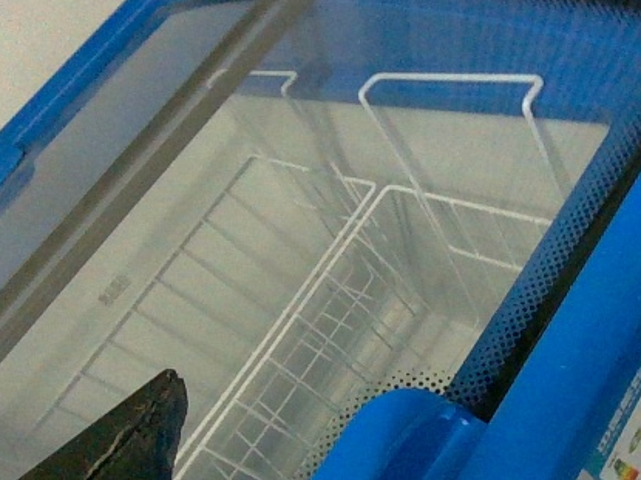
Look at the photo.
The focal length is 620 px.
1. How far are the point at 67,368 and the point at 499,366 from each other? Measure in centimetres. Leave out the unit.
53.6
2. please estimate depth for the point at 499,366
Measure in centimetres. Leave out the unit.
19.8
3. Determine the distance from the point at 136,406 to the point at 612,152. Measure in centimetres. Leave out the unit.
20.6
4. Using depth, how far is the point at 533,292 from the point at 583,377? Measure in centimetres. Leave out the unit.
4.0
